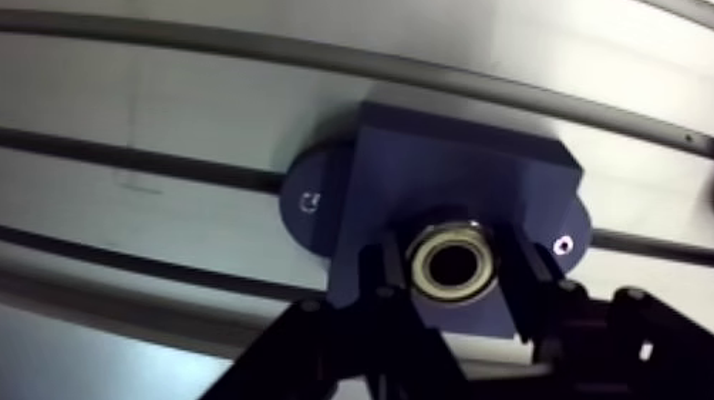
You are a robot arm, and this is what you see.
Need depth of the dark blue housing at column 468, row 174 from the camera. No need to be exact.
The camera sees the dark blue housing at column 468, row 174 at a depth of 17 cm.
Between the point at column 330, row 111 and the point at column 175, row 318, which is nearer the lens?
The nearer to the camera, of the point at column 175, row 318 and the point at column 330, row 111, is the point at column 330, row 111.
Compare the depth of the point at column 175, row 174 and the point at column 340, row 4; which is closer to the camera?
Comparing how far the point at column 175, row 174 and the point at column 340, row 4 are from the camera, the nearer is the point at column 340, row 4.
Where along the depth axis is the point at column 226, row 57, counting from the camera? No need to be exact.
In camera coordinates, the point at column 226, row 57 has a depth of 18 cm.
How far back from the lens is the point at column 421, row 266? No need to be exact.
The range from the camera to the point at column 421, row 266 is 17 cm.
